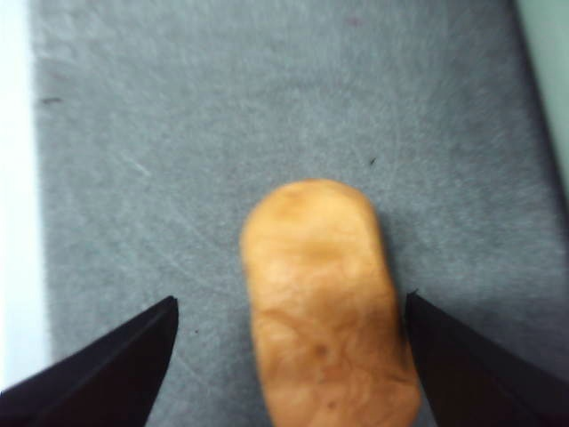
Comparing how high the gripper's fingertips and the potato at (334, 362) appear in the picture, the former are higher.
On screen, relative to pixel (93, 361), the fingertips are higher.
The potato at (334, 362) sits 2 centimeters from the gripper's fingertips.
